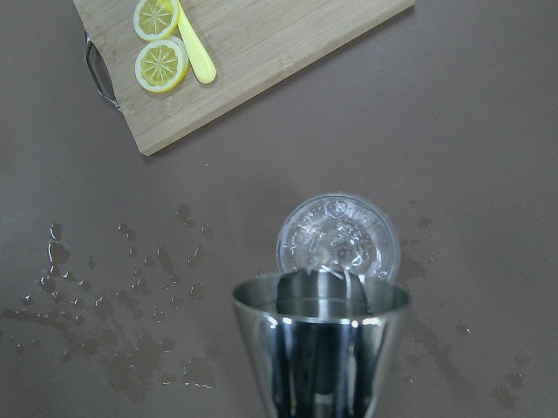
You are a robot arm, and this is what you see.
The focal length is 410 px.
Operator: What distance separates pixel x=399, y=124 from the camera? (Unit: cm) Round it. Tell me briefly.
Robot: 41 centimeters.
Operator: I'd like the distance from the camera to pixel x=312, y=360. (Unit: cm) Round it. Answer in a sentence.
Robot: It's 22 centimeters away.
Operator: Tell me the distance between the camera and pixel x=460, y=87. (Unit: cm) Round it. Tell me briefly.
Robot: 40 centimeters from the camera.
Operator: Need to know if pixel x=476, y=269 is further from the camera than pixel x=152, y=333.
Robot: no
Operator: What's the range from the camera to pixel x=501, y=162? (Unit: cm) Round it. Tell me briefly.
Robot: 38 centimeters or so.
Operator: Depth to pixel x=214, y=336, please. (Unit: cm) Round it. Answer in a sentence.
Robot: I'd estimate 42 centimeters.
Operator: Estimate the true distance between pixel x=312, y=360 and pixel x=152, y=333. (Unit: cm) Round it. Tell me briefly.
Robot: About 27 centimeters apart.
